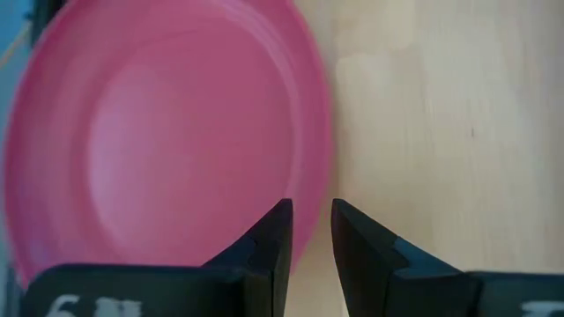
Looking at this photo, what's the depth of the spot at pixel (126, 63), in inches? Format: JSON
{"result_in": 8.4}

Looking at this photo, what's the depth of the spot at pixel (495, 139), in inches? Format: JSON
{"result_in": 5.3}

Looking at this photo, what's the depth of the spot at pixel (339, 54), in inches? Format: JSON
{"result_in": 6.5}

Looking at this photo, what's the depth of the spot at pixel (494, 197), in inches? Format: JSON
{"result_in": 5.2}

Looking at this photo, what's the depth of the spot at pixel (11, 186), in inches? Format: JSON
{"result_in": 8.6}

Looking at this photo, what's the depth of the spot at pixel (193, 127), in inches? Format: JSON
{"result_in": 7.4}

